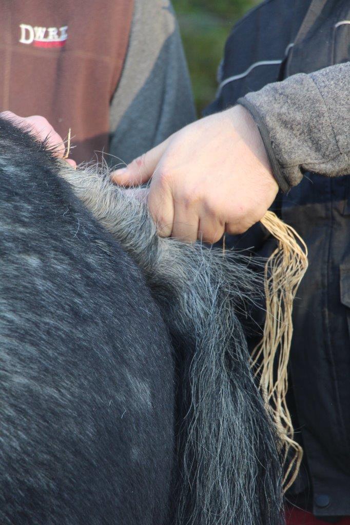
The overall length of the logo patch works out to 6.1 cm.
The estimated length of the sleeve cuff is 9.5 cm.
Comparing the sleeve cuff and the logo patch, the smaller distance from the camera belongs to the sleeve cuff.
